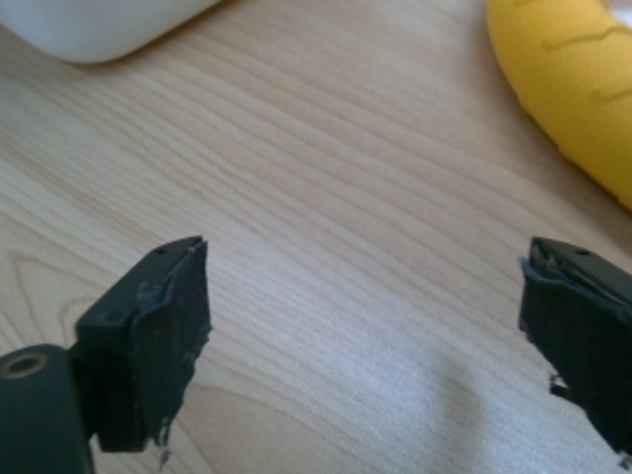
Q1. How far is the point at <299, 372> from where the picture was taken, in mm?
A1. Depth: 129 millimetres.

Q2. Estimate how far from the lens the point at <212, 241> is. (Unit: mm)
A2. Roughly 154 millimetres from the viewpoint.

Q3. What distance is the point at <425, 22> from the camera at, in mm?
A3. 221 millimetres, roughly.

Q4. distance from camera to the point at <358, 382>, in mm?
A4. It's roughly 127 millimetres from the lens.

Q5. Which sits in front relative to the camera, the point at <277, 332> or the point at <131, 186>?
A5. The nearer one is the point at <277, 332>.

